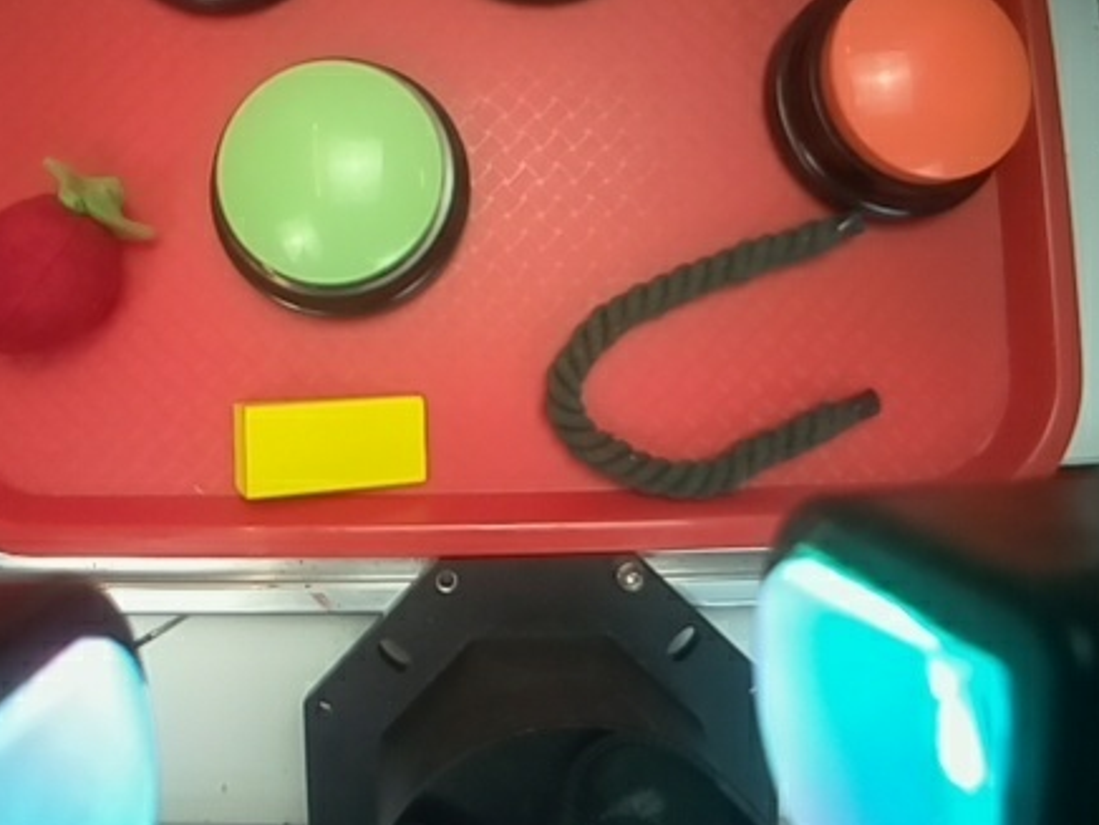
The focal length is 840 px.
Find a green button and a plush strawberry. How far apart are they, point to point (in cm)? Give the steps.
Green button: pixel (336, 177), depth ≈ 25.5 cm
Plush strawberry: pixel (41, 268), depth ≈ 24.9 cm
Difference across the image ≈ 9.4 cm
Depth difference = 25.5 - 24.9 = 0.6 cm
Straight-line distance = √(difference across the image² + depth difference²) = √(9.4² + 0.6²) = 9.4 cm
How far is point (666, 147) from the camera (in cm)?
29.0
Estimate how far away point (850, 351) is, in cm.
28.6
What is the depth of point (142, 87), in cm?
28.9
